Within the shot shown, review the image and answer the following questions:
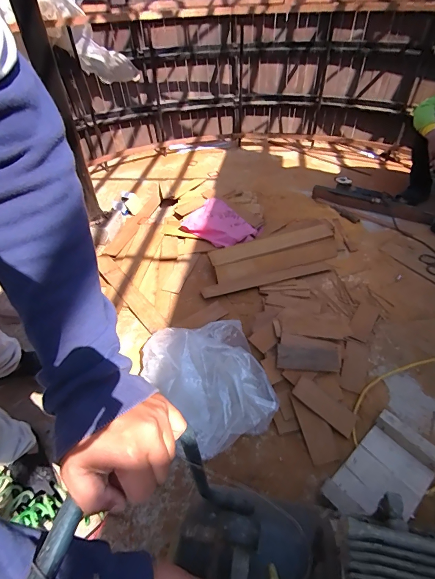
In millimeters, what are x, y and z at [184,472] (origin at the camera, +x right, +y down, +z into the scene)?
(-91, 510, 890)

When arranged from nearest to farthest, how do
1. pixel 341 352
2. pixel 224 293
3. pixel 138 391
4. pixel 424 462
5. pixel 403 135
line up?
1. pixel 138 391
2. pixel 424 462
3. pixel 341 352
4. pixel 224 293
5. pixel 403 135

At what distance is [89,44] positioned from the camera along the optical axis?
1.957m

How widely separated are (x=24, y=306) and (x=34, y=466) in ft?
2.561

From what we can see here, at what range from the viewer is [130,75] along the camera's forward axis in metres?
2.366

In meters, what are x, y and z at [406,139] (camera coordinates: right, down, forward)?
(1.363, -1.082, 2.305)

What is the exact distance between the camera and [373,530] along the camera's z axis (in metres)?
0.289

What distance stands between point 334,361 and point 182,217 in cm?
107.4

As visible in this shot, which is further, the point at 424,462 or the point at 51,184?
the point at 424,462

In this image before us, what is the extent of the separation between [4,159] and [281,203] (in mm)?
1947

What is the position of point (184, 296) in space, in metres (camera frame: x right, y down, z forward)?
(-0.143, 0.032, 1.372)

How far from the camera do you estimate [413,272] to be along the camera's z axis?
4.794 feet

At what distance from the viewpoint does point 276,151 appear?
100.93 inches

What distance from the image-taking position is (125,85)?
2420 millimetres

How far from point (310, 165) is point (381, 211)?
776 millimetres

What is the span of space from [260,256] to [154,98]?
1812 millimetres

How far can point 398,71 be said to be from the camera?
7.348ft

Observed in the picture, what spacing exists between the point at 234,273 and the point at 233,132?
1748 millimetres

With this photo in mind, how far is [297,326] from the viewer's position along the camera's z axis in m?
1.100

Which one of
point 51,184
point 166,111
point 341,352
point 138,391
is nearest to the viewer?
point 51,184

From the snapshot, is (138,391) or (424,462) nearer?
(138,391)

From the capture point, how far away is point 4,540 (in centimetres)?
30.2

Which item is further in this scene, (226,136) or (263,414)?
(226,136)
